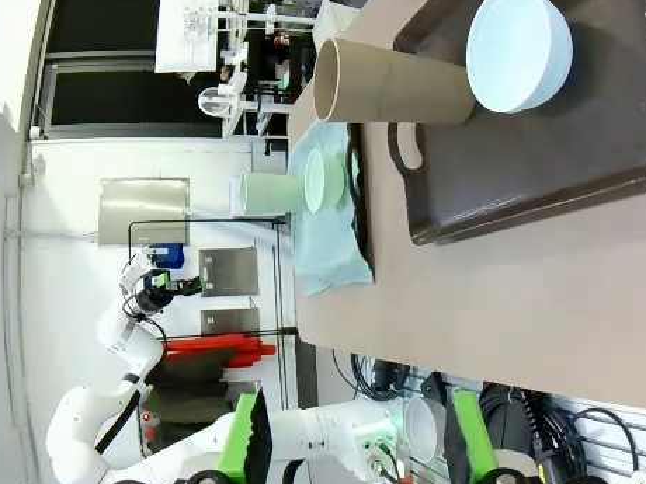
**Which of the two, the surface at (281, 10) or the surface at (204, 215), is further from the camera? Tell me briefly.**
The surface at (204, 215) is further away.

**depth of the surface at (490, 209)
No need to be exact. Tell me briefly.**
Looks like 50 cm.

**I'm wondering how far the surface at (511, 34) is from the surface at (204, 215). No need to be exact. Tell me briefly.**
Just about 417 cm.

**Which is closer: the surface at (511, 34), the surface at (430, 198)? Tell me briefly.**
It's the surface at (511, 34).

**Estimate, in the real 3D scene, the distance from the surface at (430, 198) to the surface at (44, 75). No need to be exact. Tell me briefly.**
It's about 454 cm.

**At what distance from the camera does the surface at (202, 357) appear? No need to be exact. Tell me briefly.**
The camera is 410 cm from the surface at (202, 357).

